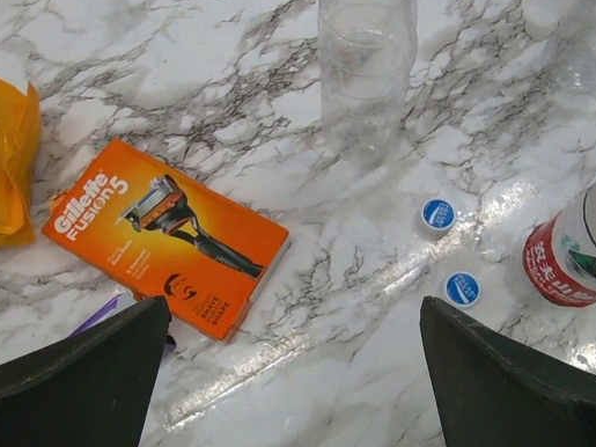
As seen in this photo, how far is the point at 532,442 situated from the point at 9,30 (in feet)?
1.870

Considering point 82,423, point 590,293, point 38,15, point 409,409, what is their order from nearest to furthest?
point 82,423 < point 590,293 < point 409,409 < point 38,15

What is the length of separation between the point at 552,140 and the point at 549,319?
0.528ft

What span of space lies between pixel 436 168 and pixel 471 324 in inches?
11.86

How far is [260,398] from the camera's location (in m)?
0.336

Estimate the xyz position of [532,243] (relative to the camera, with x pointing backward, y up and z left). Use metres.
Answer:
(-0.325, -0.015, -0.172)

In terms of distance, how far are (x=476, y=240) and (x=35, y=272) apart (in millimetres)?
369

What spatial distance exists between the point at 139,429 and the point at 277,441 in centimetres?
22.5

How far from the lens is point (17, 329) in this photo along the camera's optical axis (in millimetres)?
366

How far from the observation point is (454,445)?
11.5 cm

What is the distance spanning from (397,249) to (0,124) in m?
0.331

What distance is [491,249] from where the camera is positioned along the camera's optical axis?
1.205 feet

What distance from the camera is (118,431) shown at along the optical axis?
114 mm

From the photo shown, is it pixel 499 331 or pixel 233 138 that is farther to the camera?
pixel 233 138

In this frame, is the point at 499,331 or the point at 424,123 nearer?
the point at 499,331

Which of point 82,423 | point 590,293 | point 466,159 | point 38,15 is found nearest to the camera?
point 82,423

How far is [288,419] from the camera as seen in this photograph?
1.082 feet

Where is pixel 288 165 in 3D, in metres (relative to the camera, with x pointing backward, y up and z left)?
(-0.404, 0.051, 0.008)

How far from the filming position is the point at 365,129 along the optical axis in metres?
0.349

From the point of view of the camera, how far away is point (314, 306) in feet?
1.178

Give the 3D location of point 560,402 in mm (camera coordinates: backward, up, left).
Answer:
(-67, -28, -41)

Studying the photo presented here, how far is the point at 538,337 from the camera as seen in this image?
0.340m

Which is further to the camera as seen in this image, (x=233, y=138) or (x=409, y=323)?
(x=233, y=138)
